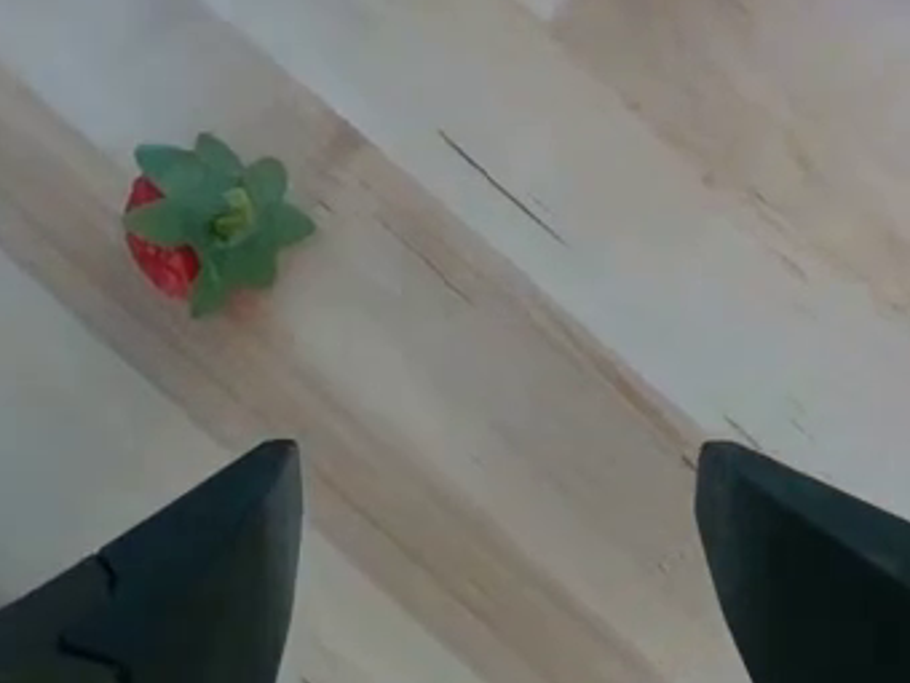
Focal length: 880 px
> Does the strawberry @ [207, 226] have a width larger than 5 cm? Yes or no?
no
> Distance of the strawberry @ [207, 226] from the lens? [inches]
6.9
